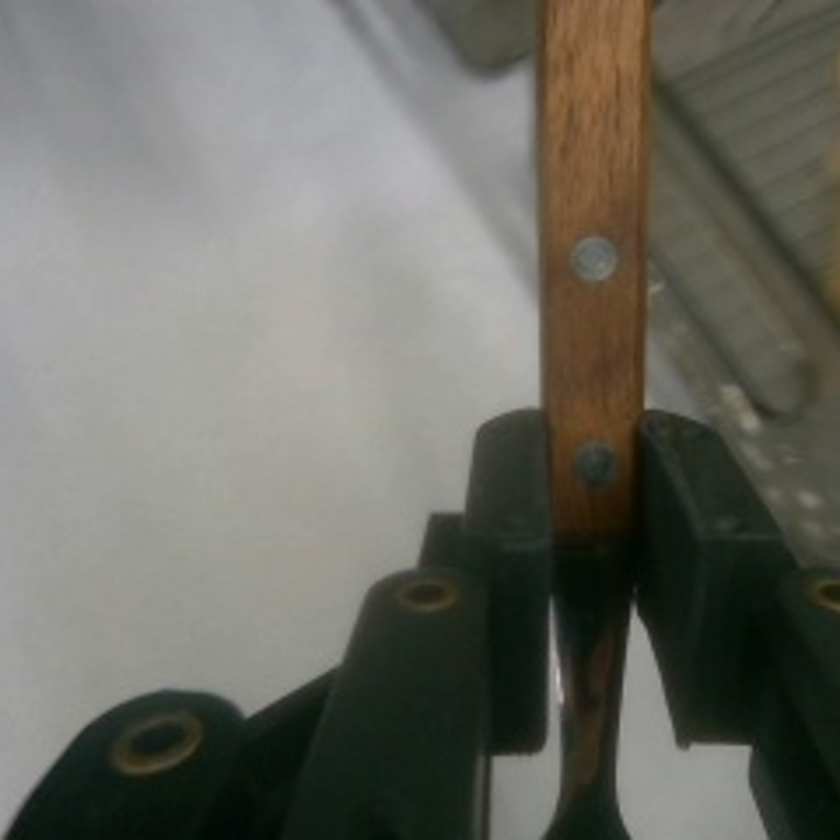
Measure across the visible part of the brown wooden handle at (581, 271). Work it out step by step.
Real size ≈ 1.1 cm
Opposite edges: (540, 271), (642, 271)
Size in pixels = 642 - 540 = 102 px
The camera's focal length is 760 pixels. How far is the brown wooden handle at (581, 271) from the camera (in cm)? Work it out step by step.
Distance from the camera = focal length × real size / size in pixels = 760 × 1.1 / 102 = 8.2 cm
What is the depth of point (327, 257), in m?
0.222
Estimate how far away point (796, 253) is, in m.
0.217
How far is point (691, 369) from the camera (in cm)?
20.6
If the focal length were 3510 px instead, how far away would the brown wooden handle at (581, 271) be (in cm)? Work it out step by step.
Distance from the camera = focal length × real size / size in pixels = 3510 × 1.1 / 102 = 37.9 cm
